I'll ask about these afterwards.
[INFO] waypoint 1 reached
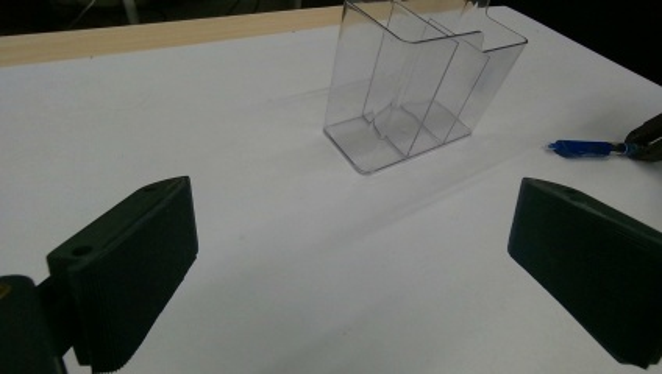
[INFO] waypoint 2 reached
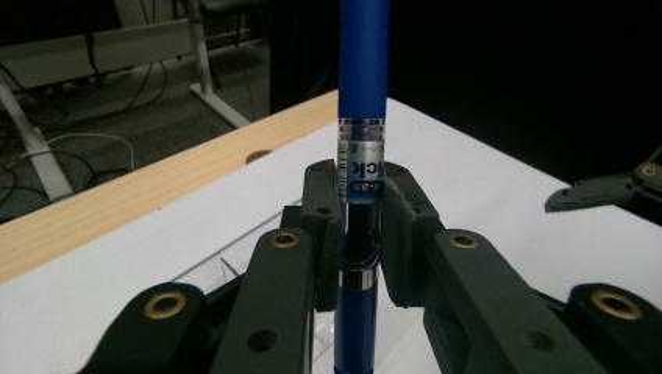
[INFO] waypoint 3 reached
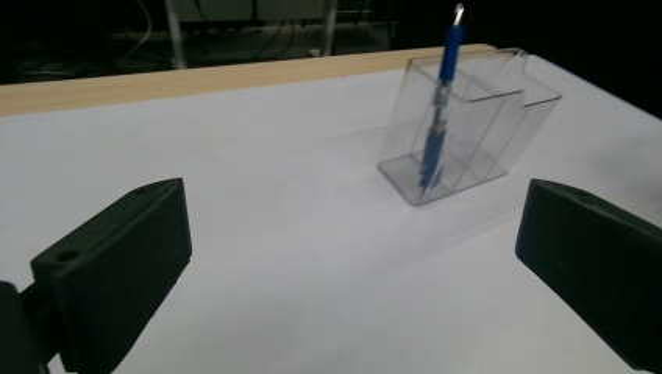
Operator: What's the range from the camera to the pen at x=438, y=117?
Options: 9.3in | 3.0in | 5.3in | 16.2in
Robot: 9.3in
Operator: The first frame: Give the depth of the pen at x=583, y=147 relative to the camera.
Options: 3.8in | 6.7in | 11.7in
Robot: 11.7in
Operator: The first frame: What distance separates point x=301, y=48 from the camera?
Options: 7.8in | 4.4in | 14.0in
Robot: 14.0in
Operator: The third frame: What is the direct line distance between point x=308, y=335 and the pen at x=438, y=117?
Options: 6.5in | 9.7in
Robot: 6.5in
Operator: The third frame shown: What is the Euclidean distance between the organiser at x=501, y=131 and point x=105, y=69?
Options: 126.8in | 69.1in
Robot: 69.1in
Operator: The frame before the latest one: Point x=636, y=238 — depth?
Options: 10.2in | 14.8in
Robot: 14.8in
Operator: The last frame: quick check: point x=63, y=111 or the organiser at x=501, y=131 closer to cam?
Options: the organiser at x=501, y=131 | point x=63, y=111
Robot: the organiser at x=501, y=131
